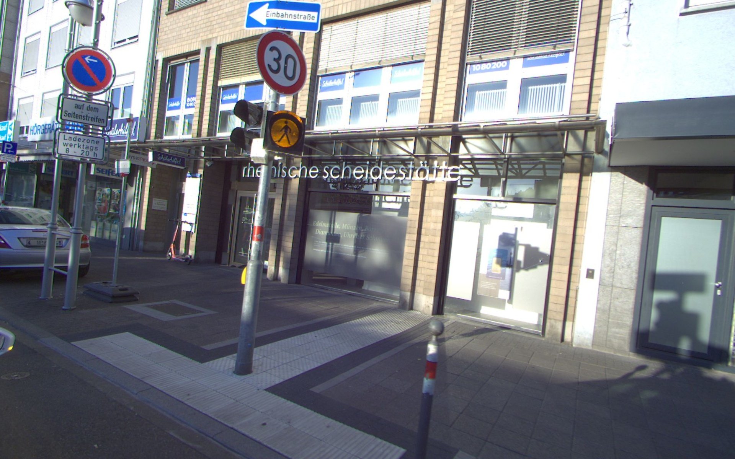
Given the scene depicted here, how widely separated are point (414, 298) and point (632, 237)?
12.5 feet

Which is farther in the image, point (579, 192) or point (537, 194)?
point (537, 194)

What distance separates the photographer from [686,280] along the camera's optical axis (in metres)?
5.42

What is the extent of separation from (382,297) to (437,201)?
3.11 metres

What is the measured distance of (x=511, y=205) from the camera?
812cm

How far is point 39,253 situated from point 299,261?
16.1ft

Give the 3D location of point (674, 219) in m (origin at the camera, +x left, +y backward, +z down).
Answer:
(-4.48, -5.54, -0.28)

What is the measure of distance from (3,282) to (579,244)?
10.1 meters

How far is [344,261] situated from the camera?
8858 mm

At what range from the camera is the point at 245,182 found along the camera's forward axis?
12482 mm

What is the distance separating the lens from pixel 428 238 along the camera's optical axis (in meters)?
7.51

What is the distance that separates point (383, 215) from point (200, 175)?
224 inches

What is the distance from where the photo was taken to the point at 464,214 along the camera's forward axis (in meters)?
8.64

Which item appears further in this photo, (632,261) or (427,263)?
(427,263)

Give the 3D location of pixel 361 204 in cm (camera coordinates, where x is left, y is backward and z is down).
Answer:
(38, -1874, -167)

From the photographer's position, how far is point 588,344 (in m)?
5.92

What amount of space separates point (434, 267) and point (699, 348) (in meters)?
4.05

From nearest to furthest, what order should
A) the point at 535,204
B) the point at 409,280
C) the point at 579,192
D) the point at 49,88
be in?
the point at 579,192, the point at 535,204, the point at 409,280, the point at 49,88

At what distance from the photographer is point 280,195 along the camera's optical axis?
9465 millimetres

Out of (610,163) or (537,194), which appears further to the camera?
(537,194)

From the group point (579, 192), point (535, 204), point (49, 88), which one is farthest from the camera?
point (49, 88)

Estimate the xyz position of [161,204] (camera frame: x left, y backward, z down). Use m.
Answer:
(7.12, -12.98, -1.15)

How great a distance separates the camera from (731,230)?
5.19 metres
